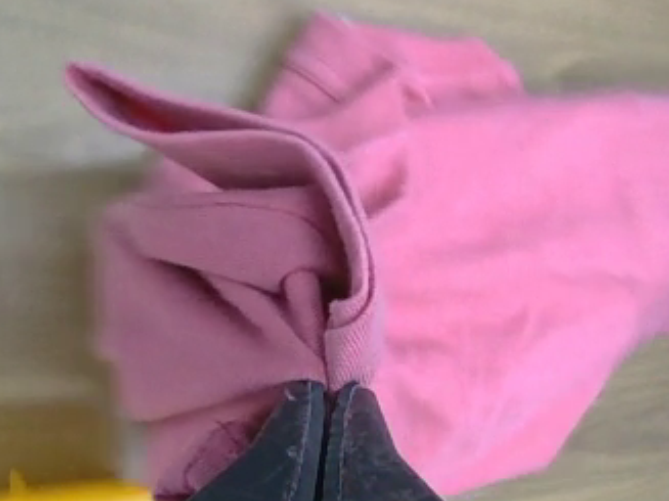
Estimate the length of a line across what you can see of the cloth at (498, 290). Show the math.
True size ≈ 22.2 cm
Edges: (488, 48), (506, 477)
Size in pixels = √((506 - 488)² + (477 - 48)²) = 429 px
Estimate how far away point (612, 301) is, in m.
0.435
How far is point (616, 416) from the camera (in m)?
0.504
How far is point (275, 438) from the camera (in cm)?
11.1
